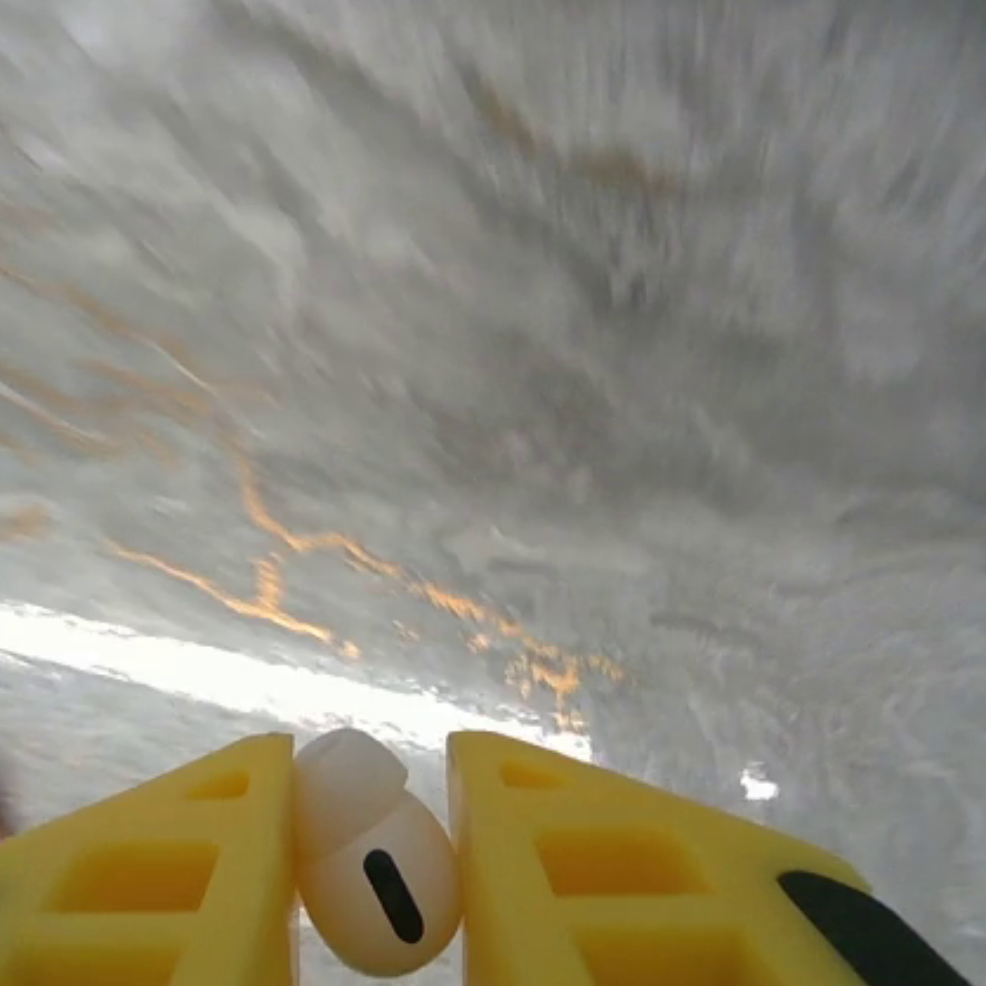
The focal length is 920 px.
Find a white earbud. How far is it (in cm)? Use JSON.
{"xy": [376, 859], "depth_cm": 8.2}
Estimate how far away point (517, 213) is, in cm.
14.0
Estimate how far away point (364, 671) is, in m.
0.157
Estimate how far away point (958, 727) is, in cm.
13.9
